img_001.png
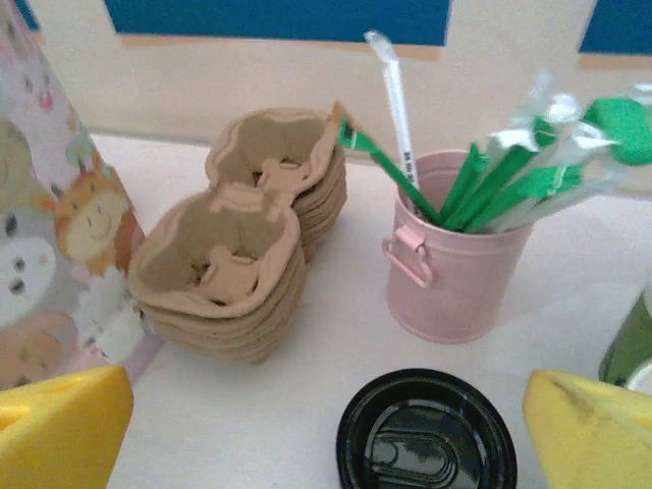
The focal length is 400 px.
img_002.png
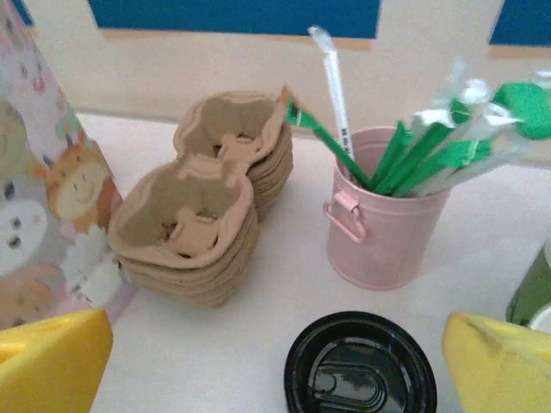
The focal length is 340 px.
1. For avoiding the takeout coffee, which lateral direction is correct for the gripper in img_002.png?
Left.
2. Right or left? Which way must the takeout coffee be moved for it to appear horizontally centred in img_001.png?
Left.
